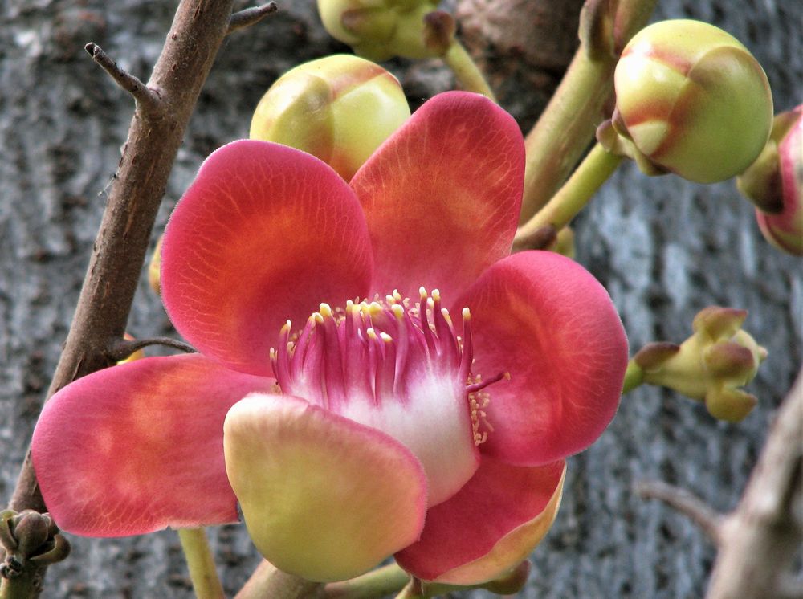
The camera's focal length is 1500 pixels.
The 3D distance between the cannonball tree flower located at [350, 365] and pixel [285, 484] comes to 2.8 centimetres.
In camera coordinates, pixel [177, 285] has a depth of 23.4 centimetres.
The z-distance from the camera to the pink petal located at [140, 446] is 23.6 centimetres.
From the viewpoint of this photo, pixel [285, 484] is 20.9 centimetres away.
